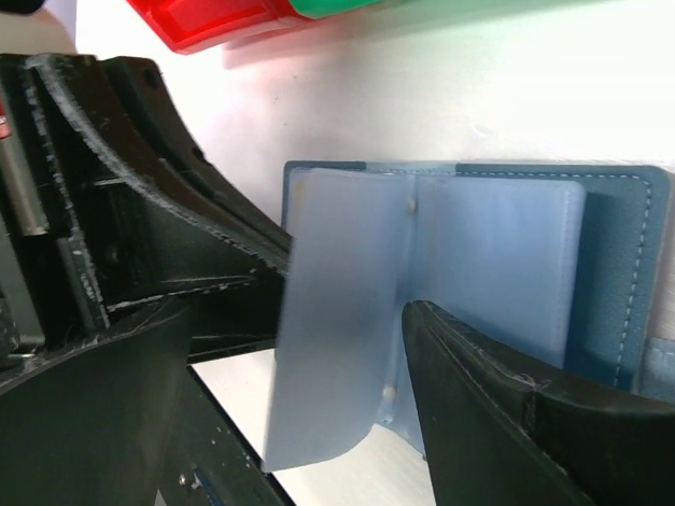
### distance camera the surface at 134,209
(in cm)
It's 14.8 cm away.

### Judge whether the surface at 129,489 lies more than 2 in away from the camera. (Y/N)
Y

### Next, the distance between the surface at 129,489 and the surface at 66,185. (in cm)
It's about 8.7 cm.

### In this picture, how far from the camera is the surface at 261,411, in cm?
I'd say 26.6 cm.

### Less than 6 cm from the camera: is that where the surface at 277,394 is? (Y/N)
N

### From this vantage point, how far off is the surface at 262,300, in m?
Somewhere near 0.155 m.

